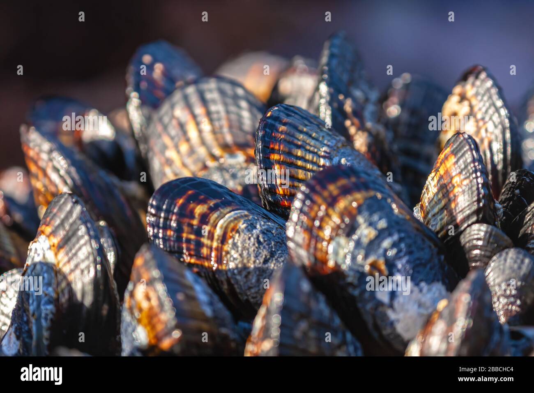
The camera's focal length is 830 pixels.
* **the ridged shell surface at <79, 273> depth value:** 274 mm
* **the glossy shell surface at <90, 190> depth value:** 338 mm
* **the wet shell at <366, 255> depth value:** 257 mm
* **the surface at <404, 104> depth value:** 426 mm
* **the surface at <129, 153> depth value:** 434 mm
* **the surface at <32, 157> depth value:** 354 mm
